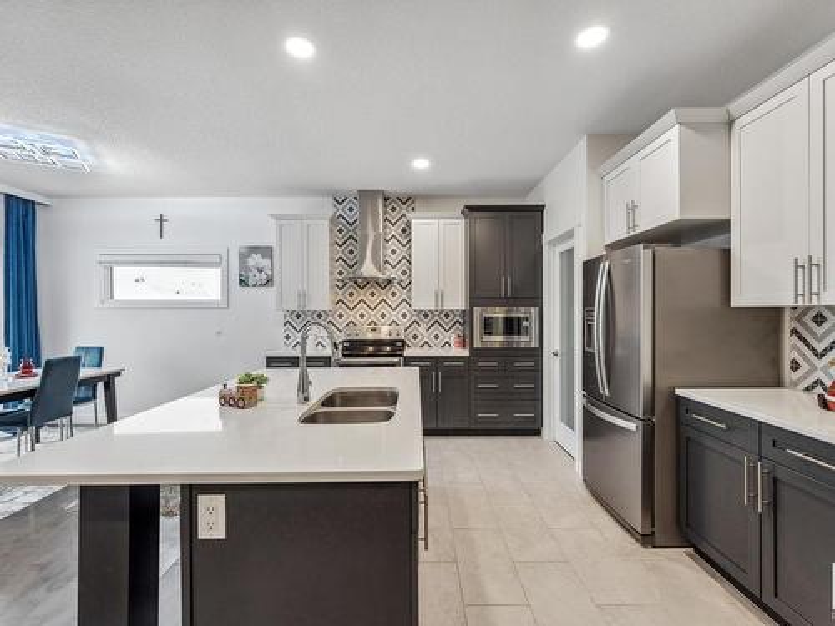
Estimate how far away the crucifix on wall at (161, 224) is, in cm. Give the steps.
Endpoints: (158, 215), (164, 238)
Physical size ≈ 29.4 cm
Size in the image = √((164 − 158)² + (238 − 215)²) = 24 px
Focal length ≈ 440 px
Distance from the camera = focal length × physical size ÷ size in the image = 440 × 29.4 ÷ 24 = 539.0 cm
